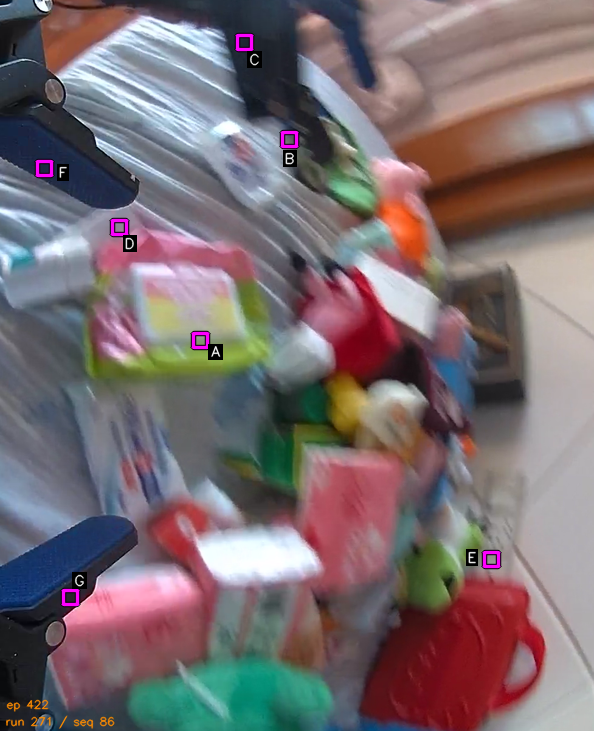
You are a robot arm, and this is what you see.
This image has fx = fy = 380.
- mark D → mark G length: 26cm
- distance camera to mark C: 12cm
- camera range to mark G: 6cm
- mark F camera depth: 7cm
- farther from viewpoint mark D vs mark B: Mark B
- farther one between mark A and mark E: Mark E
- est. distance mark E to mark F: 81cm
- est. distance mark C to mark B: 37cm
